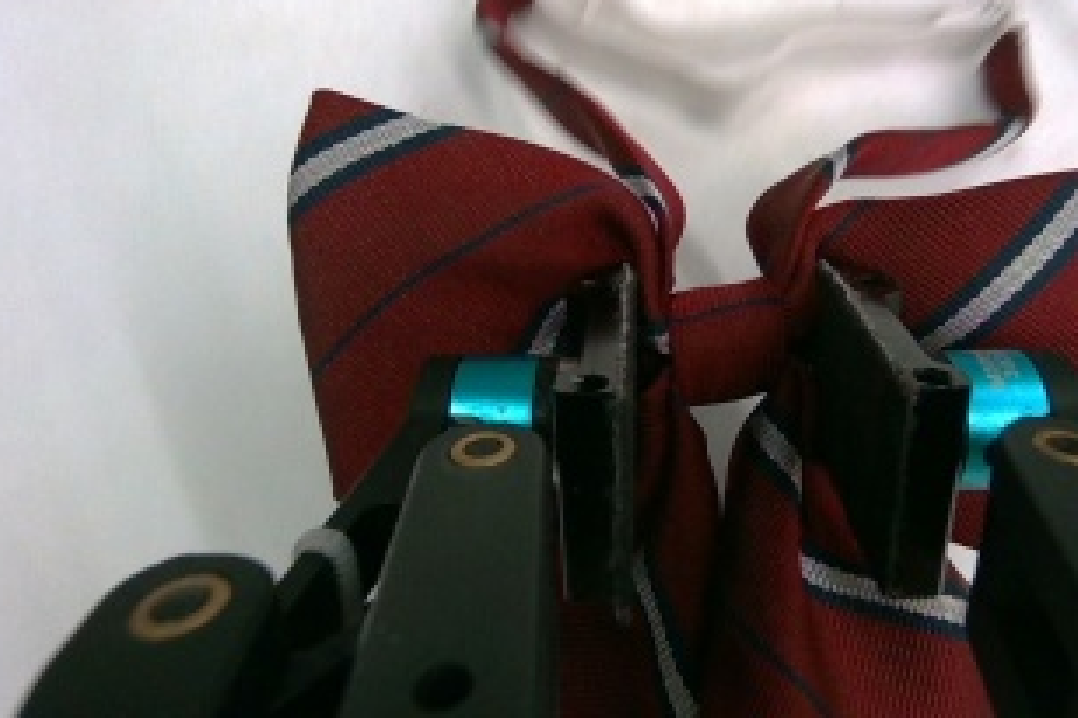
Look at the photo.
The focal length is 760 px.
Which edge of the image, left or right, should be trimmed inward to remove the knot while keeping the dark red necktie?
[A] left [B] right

B

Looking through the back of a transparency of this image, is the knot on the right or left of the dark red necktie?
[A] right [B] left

B

